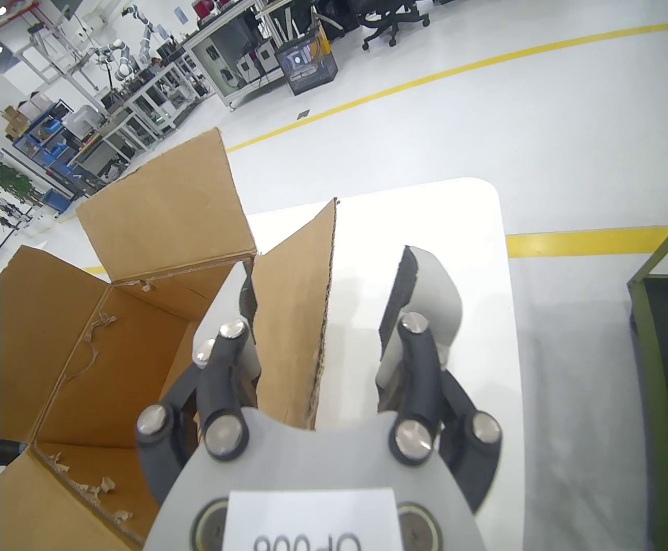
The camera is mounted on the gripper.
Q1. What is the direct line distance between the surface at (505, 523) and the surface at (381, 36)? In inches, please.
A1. About 137.0in.

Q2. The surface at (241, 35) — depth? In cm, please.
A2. About 282.9cm.

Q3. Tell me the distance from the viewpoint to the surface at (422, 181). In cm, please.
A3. About 125.5cm.

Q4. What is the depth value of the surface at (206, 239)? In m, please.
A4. About 0.270m.

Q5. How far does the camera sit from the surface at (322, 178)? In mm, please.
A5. About 1634mm.

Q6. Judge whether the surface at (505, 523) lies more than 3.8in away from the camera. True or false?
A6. True.

